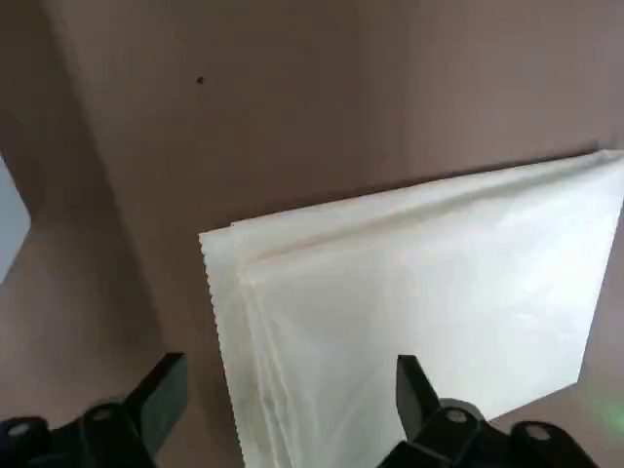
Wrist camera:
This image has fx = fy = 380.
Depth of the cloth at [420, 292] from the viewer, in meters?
Approximately 0.282m.
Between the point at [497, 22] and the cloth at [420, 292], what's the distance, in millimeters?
~191mm
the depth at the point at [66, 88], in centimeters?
The point at [66, 88] sits about 17.3cm away.
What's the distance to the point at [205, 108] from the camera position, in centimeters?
Estimated at 20.2cm.
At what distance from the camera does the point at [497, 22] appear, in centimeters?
Roughly 24.9cm.
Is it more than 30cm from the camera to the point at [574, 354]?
yes
